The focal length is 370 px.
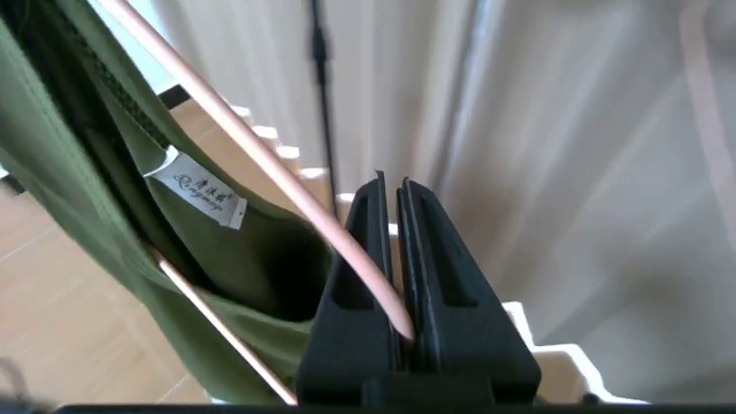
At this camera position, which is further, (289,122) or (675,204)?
(289,122)

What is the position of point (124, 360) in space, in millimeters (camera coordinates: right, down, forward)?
(-679, 427, 1046)

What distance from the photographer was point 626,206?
61.8 centimetres

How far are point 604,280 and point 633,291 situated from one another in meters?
0.053

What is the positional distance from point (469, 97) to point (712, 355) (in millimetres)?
707

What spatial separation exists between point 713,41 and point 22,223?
6.105ft

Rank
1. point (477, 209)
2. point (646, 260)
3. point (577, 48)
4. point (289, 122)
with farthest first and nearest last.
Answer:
point (289, 122), point (477, 209), point (646, 260), point (577, 48)

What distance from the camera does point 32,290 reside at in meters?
1.186

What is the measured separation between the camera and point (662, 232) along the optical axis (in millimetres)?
606

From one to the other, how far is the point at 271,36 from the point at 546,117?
622 mm

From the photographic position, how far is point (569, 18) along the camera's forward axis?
18.77 inches

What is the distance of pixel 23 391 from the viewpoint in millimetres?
1030

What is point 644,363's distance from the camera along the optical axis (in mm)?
889

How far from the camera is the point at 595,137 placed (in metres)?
0.549

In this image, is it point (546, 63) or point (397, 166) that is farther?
point (397, 166)

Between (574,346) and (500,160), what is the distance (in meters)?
0.636

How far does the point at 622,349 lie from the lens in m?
0.904

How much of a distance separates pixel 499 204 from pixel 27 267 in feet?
4.885

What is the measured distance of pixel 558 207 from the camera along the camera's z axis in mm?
693

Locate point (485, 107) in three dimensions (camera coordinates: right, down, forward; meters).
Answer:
(0.205, -0.173, 0.636)

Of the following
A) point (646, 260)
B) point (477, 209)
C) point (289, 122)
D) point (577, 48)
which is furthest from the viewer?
point (289, 122)

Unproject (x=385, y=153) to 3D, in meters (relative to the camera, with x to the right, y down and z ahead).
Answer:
(0.050, -0.136, 0.923)
